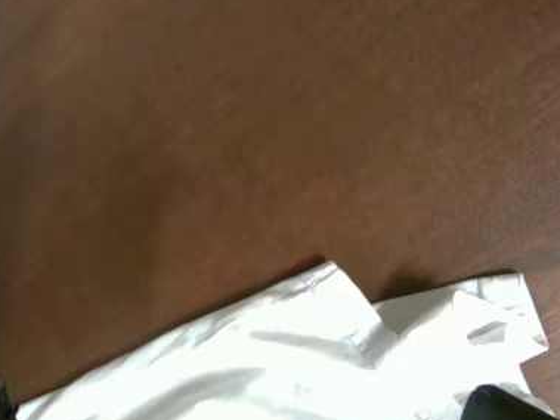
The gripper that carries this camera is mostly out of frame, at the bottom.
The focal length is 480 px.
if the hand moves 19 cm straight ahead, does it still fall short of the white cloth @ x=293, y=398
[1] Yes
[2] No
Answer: 2
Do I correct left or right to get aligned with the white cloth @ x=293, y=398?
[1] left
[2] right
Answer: 2
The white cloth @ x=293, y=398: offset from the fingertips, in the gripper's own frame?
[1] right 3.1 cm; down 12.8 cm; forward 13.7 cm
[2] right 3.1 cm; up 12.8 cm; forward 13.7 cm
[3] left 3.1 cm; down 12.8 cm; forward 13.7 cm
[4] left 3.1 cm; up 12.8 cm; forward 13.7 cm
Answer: 1
